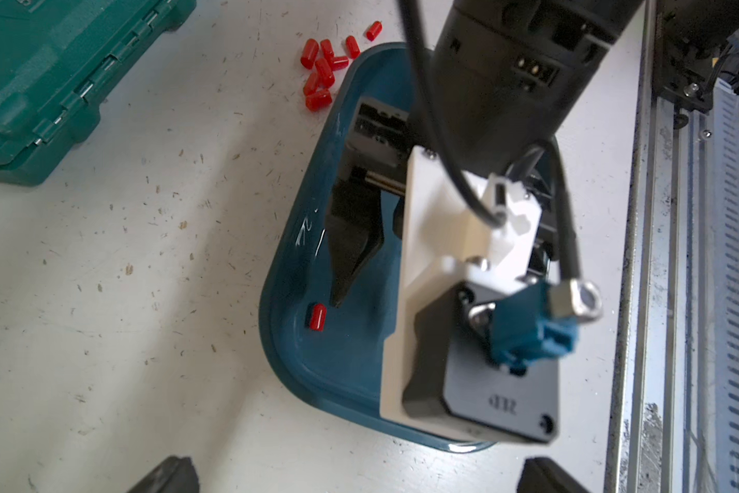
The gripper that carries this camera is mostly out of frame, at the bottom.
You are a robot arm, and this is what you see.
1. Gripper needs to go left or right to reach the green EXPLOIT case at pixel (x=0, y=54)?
Relative to the end effector, the green EXPLOIT case at pixel (x=0, y=54) falls on the left.
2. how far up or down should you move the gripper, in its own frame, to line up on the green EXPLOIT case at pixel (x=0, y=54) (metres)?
The TCP, moving up or down in the tool frame to center on the green EXPLOIT case at pixel (x=0, y=54), needs to go 0.106 m up.
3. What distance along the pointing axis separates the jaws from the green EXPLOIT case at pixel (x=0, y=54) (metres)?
The green EXPLOIT case at pixel (x=0, y=54) lies ahead of the gripper tips, along the gripper axis, by 0.170 m.
